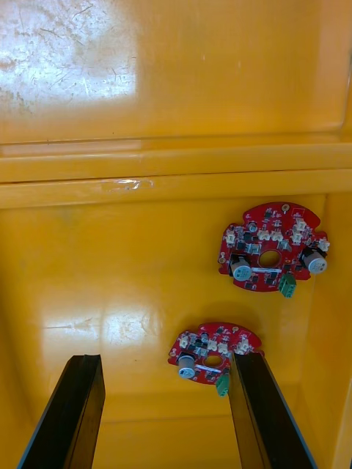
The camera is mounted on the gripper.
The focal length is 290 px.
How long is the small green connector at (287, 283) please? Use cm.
2.1
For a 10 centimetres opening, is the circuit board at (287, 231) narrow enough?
yes
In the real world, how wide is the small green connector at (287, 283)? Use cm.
1.4
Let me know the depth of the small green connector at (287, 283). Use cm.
25.5
